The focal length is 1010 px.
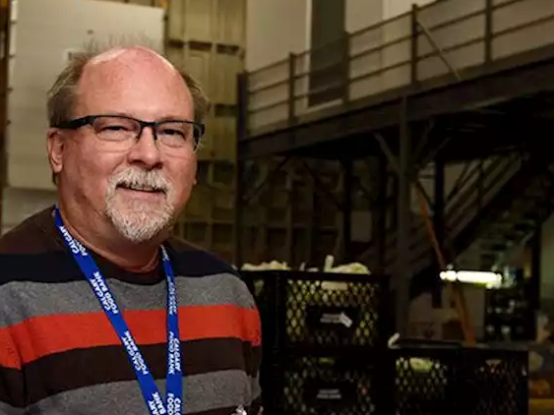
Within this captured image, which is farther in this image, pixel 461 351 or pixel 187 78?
pixel 461 351

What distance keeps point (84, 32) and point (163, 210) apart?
11.6 meters

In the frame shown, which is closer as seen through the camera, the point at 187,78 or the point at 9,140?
the point at 187,78

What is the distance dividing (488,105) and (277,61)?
3.92 metres

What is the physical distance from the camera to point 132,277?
57.2 inches

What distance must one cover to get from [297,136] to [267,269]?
8.85 meters

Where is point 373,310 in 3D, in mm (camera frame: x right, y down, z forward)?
(381, 409, 4004)

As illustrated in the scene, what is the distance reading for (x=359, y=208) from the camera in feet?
50.4

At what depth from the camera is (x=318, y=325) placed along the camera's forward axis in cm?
388

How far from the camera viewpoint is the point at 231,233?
14556mm

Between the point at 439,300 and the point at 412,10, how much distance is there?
12.5 ft

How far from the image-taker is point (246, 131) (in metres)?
13.8

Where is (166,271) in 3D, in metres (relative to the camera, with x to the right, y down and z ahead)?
(-0.17, 0.10, 1.50)

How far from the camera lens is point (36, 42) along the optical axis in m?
12.4

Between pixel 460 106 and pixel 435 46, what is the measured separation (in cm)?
66

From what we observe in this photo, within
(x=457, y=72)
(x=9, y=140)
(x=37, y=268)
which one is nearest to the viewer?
(x=37, y=268)

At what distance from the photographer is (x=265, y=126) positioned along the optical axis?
529 inches

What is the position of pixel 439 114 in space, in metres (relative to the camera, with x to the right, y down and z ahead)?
(1.61, -0.91, 10.30)

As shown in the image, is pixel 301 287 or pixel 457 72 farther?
pixel 457 72

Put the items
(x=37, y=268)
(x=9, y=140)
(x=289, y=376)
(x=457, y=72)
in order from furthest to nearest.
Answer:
(x=9, y=140), (x=457, y=72), (x=289, y=376), (x=37, y=268)

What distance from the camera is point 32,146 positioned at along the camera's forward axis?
12428mm

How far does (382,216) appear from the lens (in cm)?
1302

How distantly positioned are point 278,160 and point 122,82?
506 inches
